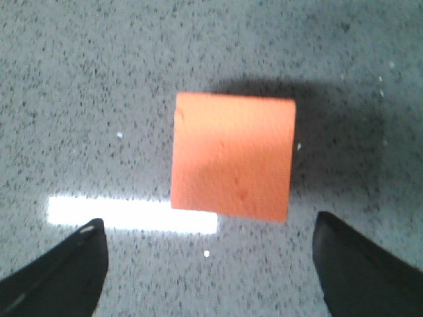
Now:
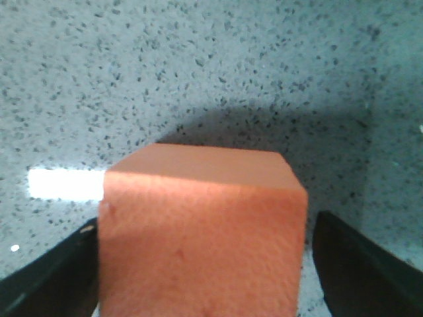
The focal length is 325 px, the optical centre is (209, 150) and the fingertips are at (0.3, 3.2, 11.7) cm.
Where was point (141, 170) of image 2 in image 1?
[199, 93]
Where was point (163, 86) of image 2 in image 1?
[203, 66]
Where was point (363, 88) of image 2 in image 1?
[339, 66]
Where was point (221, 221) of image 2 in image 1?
[245, 123]
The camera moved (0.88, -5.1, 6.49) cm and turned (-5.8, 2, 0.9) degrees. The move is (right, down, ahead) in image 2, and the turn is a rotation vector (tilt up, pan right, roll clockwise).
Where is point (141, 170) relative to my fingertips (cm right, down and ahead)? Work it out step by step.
Match in image 1: (199, 93)
Lens distortion: small
With the camera's turn undone = (199, 93) rotated by (5.8, -2, -0.9) degrees = (186, 58)
Parallax in y = 58 - 170 = -112 px
Pixels from centre = 58 - 150 = -92 px
Depth = (focal length * move down - pixels from centre * move ahead) / parallax = (325 * (-5.1) - (-92) * 6.49) / (-112) = (-1657.5 - (-597.08)) / (-112) = -1060.42 / (-112) = 9.5 cm
Right of the camera = (x - centre x) * depth / focal length = (141 - 209) * 9.5 / 325 = -2.0 cm
Down from the camera = (y - centre y) * depth / focal length = (170 - 150) * 9.5 / 325 = 0.6 cm
From the fingertips = (right, down, depth) - fingertips = (-2.0, 0.6, 9.5) - (0.3, 3.2, 11.7) = (-2.3, -2.6, -2.2) cm
If I closed now, would that point be between the fingertips? no
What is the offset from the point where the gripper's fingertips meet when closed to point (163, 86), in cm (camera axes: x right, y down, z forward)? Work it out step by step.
Match in image 1: (203, 66)
Lens distortion: small
With the camera's turn undone = (203, 66) rotated by (5.8, -2, -0.9) degrees = (190, 30)
Parallax in y = 30 - 86 = -56 px
Pixels from centre = 30 - 150 = -120 px
Depth = (focal length * move down - pixels from centre * move ahead) / parallax = (325 * (-5.1) - (-120) * 6.49) / (-56) = (-1657.5 - (-778.8)) / (-56) = -878.7 / (-56) = 15.7 cm
Right of the camera = (x - centre x) * depth / focal length = (163 - 209) * 15.7 / 325 = -2.2 cm
Down from the camera = (y - centre y) * depth / focal length = (86 - 150) * 15.7 / 325 = -3.1 cm
From the fingertips = (right, down, depth) - fingertips = (-2.2, -3.1, 15.7) - (0.3, 3.2, 11.7) = (-2.5, -6.3, 4.0) cm
If I closed now, would that point be between the fingertips? no
